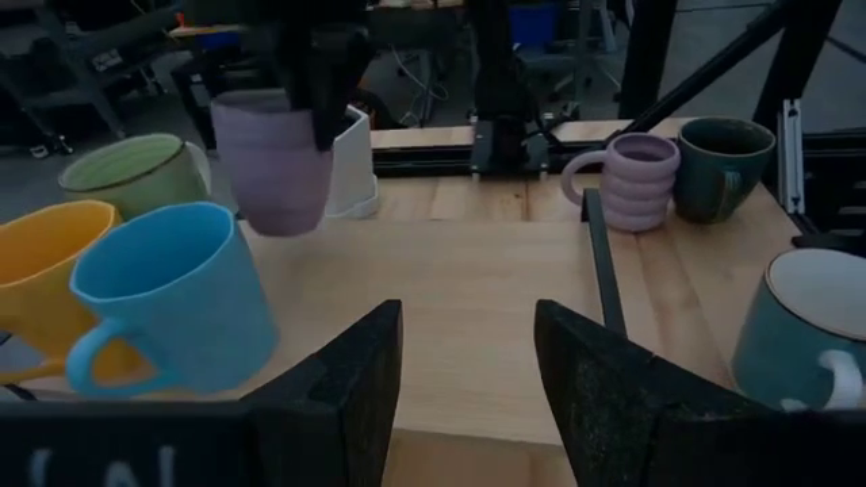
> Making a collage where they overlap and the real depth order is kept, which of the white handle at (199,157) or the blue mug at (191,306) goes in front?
the blue mug
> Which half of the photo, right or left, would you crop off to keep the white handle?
right
